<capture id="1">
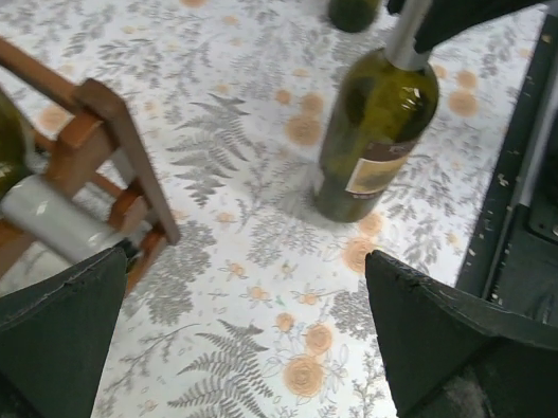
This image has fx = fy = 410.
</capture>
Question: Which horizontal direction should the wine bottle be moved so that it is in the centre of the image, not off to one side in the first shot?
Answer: left

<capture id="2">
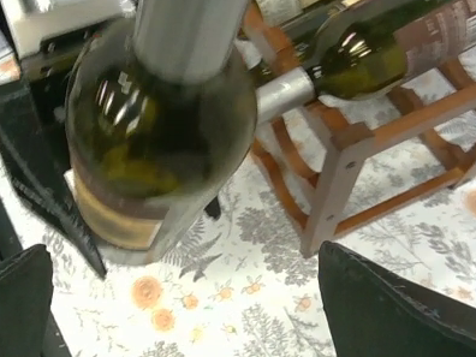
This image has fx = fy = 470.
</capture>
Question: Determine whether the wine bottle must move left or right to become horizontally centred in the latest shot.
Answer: right

